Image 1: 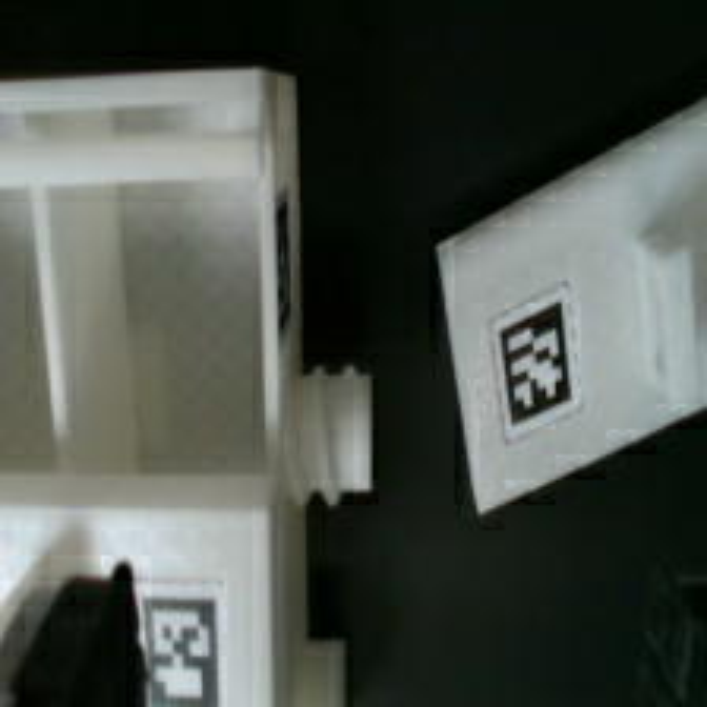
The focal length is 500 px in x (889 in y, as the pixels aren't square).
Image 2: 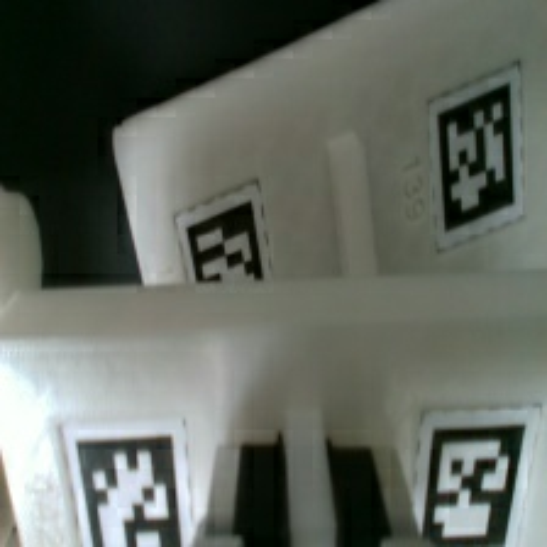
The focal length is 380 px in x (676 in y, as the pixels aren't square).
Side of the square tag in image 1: right.
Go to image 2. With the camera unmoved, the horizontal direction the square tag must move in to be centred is left.
